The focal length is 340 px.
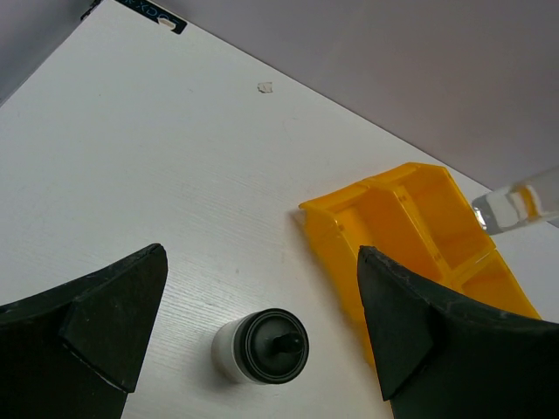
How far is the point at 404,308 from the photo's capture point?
9.4 cm

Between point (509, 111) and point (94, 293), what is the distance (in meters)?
0.64

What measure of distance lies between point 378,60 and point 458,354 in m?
0.54

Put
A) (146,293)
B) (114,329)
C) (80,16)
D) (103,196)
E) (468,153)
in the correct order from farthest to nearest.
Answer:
(468,153) → (80,16) → (103,196) → (146,293) → (114,329)

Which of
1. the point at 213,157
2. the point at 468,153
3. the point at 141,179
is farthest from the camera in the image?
the point at 468,153

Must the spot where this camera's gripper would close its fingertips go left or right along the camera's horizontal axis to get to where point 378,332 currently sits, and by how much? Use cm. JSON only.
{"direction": "right", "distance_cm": 4.2}

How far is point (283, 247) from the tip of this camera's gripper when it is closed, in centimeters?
30.5

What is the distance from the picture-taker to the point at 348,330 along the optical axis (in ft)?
1.45

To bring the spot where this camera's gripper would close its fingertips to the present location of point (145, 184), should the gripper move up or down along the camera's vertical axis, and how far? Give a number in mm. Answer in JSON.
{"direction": "up", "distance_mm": 51}

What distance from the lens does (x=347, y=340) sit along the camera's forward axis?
434mm

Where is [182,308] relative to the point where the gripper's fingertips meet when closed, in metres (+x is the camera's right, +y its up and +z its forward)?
(-0.093, -0.088, 0.225)

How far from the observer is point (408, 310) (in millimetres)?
91

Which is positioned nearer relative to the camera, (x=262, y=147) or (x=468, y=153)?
(x=262, y=147)

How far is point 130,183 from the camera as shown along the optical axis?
1.335ft

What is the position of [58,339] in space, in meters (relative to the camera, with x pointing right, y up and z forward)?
(-0.048, -0.028, 0.076)

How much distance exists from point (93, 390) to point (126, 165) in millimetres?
364

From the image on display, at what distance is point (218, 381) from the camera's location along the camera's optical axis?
359 mm

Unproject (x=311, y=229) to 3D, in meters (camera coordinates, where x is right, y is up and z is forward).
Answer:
(0.051, -0.022, 0.457)

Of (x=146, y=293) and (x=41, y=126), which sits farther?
(x=41, y=126)

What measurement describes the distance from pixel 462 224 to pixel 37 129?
58.4cm

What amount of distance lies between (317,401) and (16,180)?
41.2cm

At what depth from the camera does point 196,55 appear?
525 mm

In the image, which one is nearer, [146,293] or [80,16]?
[146,293]

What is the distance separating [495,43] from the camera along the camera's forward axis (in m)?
0.46

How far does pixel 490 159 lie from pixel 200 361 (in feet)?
1.96

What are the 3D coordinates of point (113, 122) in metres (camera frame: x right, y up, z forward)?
(-0.200, 0.114, 0.429)

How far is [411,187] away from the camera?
1.867 feet
